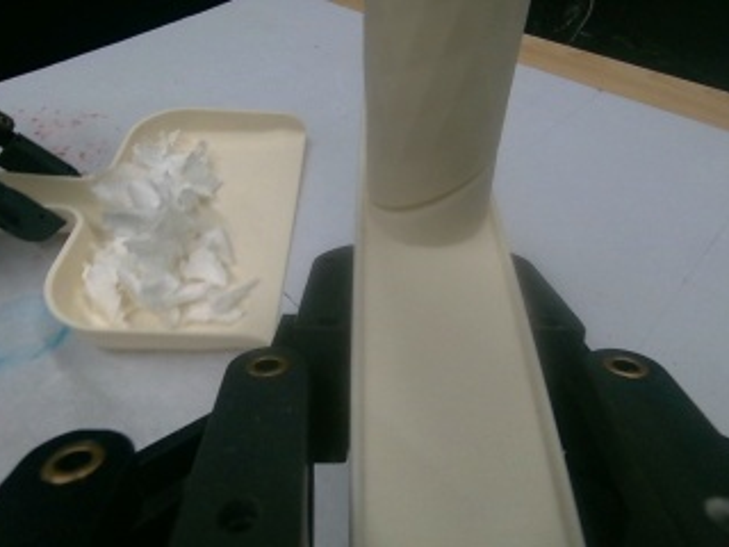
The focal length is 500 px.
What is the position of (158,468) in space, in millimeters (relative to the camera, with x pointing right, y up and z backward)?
(-27, -26, -66)

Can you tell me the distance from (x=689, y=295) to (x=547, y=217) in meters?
0.079

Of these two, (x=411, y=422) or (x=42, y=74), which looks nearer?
(x=411, y=422)

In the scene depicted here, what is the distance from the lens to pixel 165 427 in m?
0.201

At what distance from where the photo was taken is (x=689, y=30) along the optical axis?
1.458 m

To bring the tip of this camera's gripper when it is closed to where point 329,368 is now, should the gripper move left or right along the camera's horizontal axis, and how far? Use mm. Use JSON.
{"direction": "left", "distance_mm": 17}

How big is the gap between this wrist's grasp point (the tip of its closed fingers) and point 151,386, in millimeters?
151

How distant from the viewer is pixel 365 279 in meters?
0.089

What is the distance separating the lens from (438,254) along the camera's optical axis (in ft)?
0.305

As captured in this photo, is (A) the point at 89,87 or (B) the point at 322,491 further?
(A) the point at 89,87

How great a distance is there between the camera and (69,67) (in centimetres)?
43.4

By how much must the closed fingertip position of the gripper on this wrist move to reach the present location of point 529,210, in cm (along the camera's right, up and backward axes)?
(8.2, 4.2, -16.5)

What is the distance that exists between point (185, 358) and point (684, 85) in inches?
16.99

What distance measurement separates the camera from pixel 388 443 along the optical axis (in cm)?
6.8

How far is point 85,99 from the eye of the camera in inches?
15.55

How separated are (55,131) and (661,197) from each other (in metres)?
0.408

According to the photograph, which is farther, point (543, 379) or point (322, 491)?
point (322, 491)

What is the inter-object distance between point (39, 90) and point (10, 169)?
7.14 inches

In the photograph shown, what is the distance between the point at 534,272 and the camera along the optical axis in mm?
95

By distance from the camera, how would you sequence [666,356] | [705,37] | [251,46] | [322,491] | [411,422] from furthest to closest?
[705,37] → [251,46] → [666,356] → [322,491] → [411,422]

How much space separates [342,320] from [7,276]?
0.257 m

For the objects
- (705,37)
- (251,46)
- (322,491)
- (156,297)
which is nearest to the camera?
(322,491)

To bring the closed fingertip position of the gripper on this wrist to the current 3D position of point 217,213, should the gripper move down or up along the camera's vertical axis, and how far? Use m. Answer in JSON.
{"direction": "up", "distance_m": 0.042}

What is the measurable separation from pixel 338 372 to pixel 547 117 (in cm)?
32.2

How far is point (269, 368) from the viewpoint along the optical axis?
2.94 inches

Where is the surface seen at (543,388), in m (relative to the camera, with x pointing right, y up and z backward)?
(0.026, -0.017, -0.072)

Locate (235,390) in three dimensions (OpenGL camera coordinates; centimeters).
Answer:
(-1.7, -1.6, -6.7)
